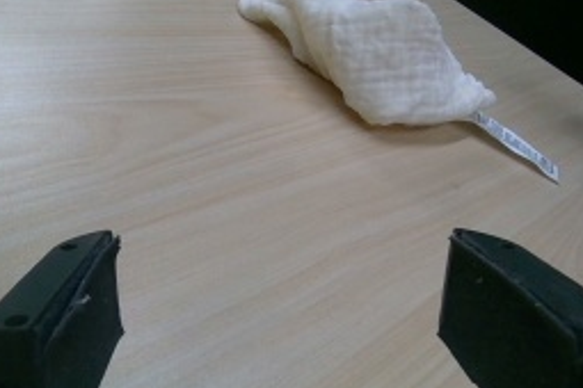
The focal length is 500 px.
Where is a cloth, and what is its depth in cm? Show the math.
Location: (362, 37)
Opposite edges: (363, 119), (440, 28)
Size in pixels = √((440 − 363)² + (119 − 28)²) = 119 px
Physical size ≈ 6.9 cm
Distance from the camera = focal length × physical size ÷ size in pixels = 500 × 6.9 ÷ 119 = 29.0 cm
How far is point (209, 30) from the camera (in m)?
0.33
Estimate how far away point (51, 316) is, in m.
0.07
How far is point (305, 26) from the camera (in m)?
0.31
